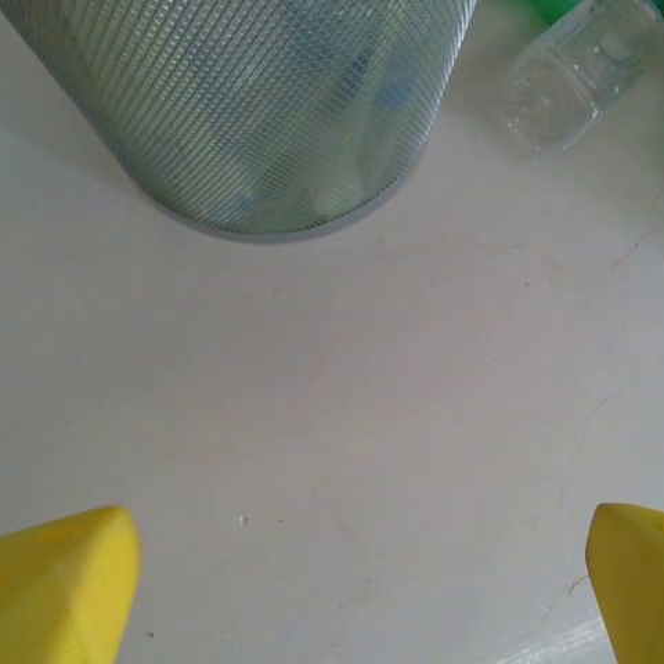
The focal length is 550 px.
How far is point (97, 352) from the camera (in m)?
0.311
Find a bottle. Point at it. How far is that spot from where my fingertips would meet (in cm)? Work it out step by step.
Where the fingertips would meet: pixel (362, 533), depth ≈ 9.4 cm
Bottle: pixel (572, 72), depth ≈ 30.2 cm
Ahead = object depth − fingertip depth = 30.2 − 9.4 = 20.8 cm
Right of the fingertips ≈ 12.1 cm
Down from the fingertips ≈ -17.9 cm
Distance = √(ahead² + right² + down²) = √(20.8² + 12.1² + (-17.9)²) = 30.0 cm
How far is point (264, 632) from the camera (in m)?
0.272
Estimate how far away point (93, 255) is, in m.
0.328
